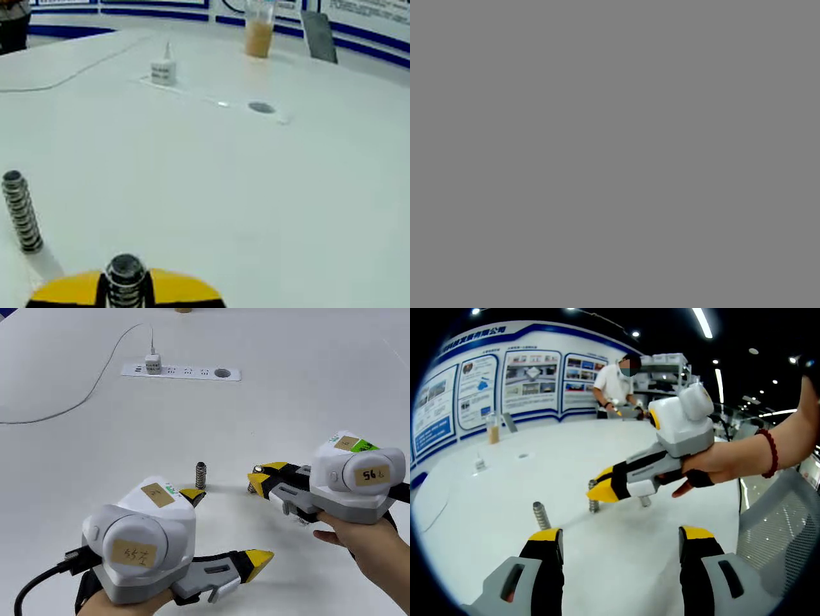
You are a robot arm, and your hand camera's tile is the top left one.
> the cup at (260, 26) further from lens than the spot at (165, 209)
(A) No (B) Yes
B
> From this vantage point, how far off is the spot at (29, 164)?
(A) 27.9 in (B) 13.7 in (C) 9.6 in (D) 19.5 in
C
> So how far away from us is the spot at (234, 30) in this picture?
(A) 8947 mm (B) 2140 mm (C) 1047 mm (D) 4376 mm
B
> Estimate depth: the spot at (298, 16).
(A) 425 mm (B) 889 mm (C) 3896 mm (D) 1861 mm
D
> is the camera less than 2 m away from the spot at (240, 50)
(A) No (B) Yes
B
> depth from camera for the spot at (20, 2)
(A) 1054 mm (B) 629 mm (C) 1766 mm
C
